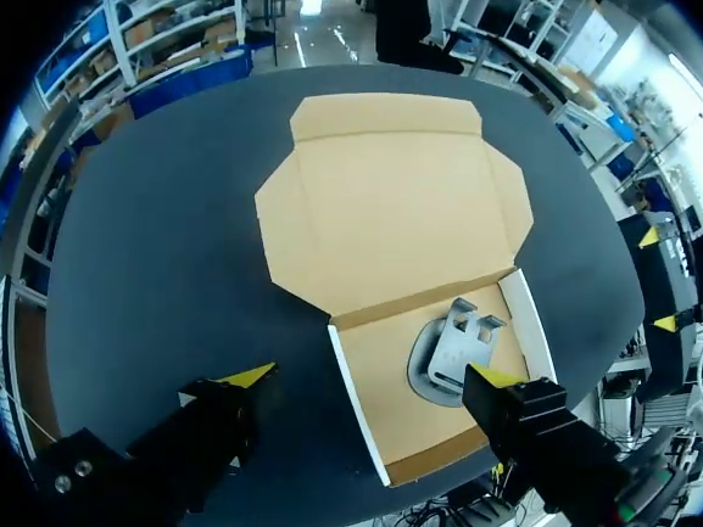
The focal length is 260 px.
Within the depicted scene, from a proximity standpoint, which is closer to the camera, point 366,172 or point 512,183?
point 366,172

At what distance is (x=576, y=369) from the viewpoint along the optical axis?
225 mm

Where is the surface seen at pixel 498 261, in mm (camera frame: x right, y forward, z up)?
(148, 229, 4)

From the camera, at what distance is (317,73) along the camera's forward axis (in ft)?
1.323

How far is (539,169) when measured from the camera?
361 millimetres

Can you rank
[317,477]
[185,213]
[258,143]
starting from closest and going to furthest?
[317,477] → [185,213] → [258,143]

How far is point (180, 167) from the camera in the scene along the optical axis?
0.293 m

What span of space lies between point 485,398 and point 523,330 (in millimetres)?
208

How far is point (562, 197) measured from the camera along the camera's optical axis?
1.128 feet

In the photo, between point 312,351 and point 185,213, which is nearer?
point 312,351

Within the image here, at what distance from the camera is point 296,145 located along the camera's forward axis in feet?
0.613

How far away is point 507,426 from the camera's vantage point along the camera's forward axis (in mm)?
59

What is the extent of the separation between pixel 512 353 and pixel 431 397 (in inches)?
4.28

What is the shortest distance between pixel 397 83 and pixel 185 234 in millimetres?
451

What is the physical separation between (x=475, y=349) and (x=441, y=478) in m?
0.141

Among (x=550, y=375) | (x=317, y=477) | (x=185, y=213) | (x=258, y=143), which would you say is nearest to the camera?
(x=317, y=477)

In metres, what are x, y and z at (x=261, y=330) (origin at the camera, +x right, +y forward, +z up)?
(-0.085, 0.223, -0.061)

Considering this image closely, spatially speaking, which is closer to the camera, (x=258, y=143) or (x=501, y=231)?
(x=501, y=231)

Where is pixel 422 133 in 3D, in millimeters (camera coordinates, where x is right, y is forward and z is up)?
(64, 212, 124)

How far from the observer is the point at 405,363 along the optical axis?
8.81 inches

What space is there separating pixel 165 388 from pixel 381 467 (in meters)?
0.222

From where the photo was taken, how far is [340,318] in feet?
0.656

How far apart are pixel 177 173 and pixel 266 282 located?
0.228 meters
